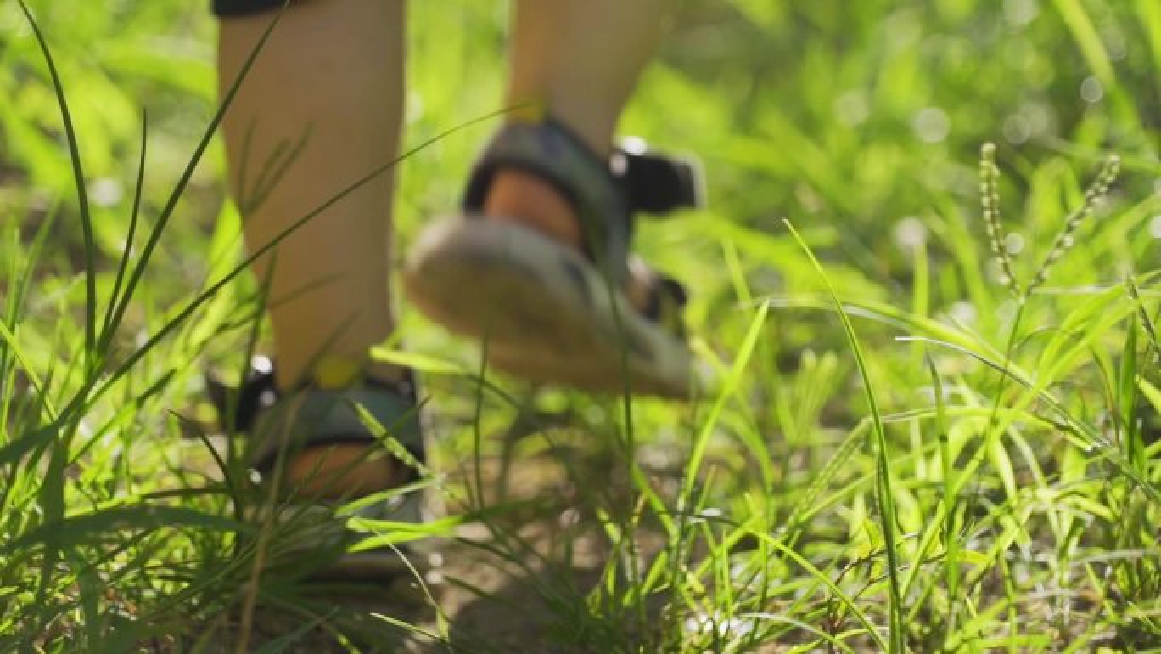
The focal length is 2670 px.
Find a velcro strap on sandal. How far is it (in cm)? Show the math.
Position in the image: (336, 422)
Endpoints: (252, 430), (418, 413)
Apparent span = sqrt((418 - 252)^2 + (430 - 413)^2) = 167 px
Actual span ≈ 7.7 cm
Distance = focal length * actual span / apparent span = 2670 * 7.7 / 167 = 123.1 cm
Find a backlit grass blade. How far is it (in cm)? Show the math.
Position in the image: (131, 230)
Endpoints: (102, 337), (146, 114)
Apparent span = sqrt((146 - 102)^2 + (337 - 114)^2) = 227 px
Actual span ≈ 8.7 cm
Distance = focal length * actual span / apparent span = 2670 * 8.7 / 227 = 102.3 cm
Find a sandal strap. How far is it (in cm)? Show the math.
Position in the image: (589, 184)
Endpoints: (482, 155), (696, 204)
Apparent span = sqrt((696 - 482)^2 + (204 - 155)^2) = 220 px
Actual span ≈ 11.7 cm
Distance = focal length * actual span / apparent span = 2670 * 11.7 / 220 = 142.0 cm
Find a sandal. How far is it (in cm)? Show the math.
Position in the image: (557, 279)
Endpoints: (465, 197), (689, 364)
Apparent span = sqrt((689 - 465)^2 + (364 - 197)^2) = 279 px
Actual span ≈ 14.5 cm
Distance = focal length * actual span / apparent span = 2670 * 14.5 / 279 = 138.8 cm
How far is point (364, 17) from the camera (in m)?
1.228
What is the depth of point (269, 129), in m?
1.223
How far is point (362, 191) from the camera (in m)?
1.243
